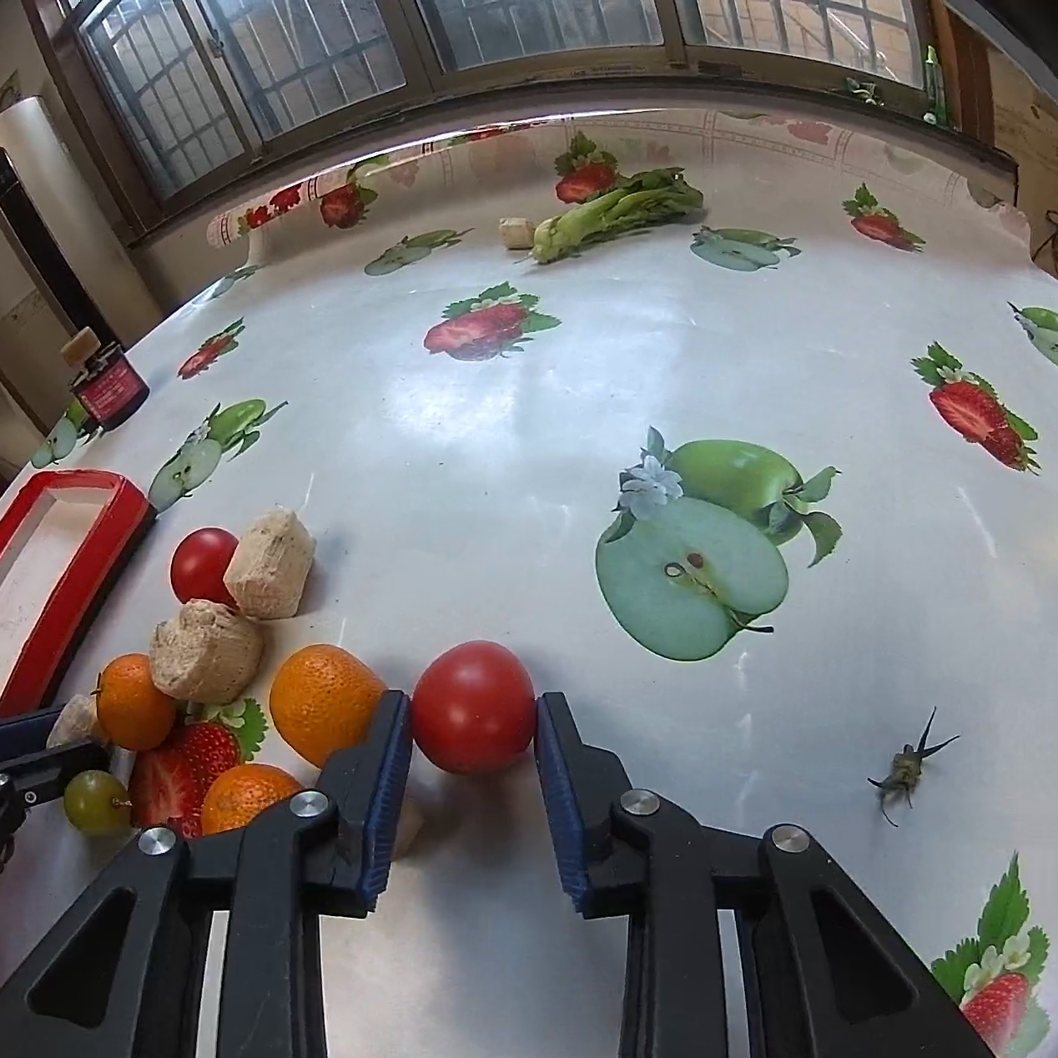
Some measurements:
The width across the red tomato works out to three centimetres.
